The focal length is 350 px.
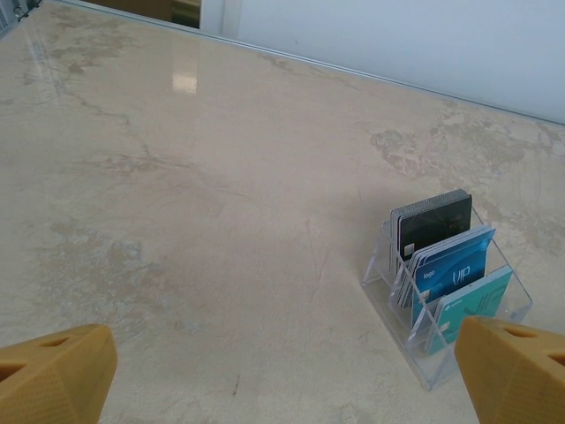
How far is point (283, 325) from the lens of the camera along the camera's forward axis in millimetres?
267

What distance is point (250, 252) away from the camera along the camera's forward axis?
30.0cm

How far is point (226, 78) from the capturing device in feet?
1.462

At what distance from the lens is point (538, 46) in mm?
567

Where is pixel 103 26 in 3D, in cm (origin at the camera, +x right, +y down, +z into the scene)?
(-23.5, -24.6, 45.7)

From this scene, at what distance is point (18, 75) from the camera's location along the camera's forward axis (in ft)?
1.201

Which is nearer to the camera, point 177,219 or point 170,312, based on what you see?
point 170,312

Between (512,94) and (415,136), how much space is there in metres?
0.329

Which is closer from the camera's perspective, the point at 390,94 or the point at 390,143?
the point at 390,143

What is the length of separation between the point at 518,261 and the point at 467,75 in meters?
0.398

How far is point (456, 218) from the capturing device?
0.291 metres

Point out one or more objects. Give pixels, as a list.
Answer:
- clear acrylic stand [417,343]

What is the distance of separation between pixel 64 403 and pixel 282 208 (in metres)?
0.270

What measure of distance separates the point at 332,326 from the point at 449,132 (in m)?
0.354

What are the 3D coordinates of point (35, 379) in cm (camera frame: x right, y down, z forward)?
(-4.7, 3.3, 6.6)

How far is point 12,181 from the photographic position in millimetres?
289

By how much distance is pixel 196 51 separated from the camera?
468mm
